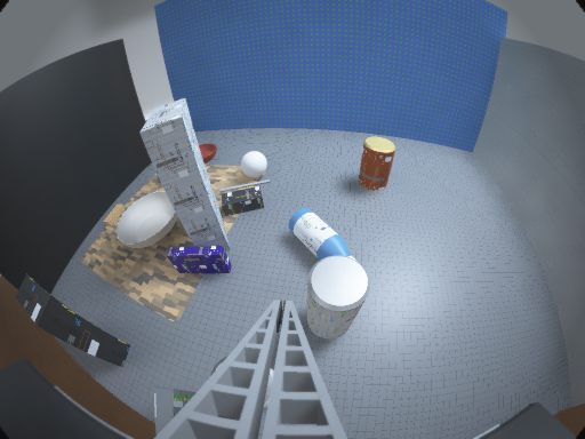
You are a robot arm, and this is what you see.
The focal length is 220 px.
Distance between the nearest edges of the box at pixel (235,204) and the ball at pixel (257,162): 0.063 m
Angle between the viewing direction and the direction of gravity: 45°
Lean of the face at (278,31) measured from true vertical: 0°
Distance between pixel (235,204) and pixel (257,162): 0.128 m
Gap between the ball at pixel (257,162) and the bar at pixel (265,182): 0.015 m
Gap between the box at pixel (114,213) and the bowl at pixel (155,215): 0.091 m
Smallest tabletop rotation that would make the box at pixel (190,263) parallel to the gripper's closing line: 4°
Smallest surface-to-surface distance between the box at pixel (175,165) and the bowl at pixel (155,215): 0.029 m
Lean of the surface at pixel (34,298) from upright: 90°
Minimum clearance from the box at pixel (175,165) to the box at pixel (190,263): 0.013 m
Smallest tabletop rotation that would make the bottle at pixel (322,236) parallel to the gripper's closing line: 53°
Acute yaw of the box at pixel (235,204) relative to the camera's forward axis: 80°
